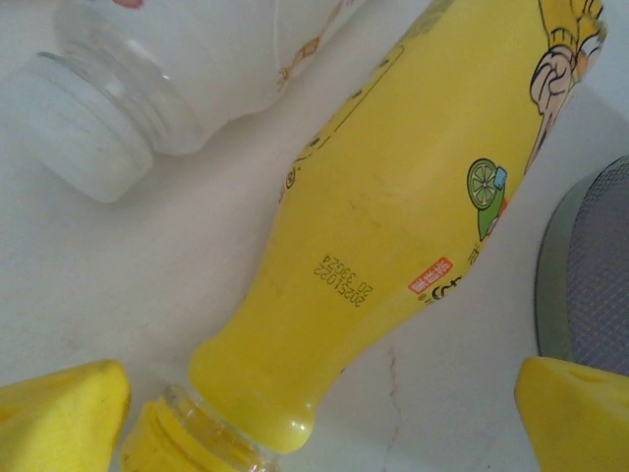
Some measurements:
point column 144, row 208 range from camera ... 143 mm
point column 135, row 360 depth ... 128 mm
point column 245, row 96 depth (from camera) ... 125 mm
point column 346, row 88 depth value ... 185 mm
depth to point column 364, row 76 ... 191 mm
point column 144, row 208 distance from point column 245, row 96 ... 56 mm
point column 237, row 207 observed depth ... 153 mm
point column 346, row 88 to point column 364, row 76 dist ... 13 mm
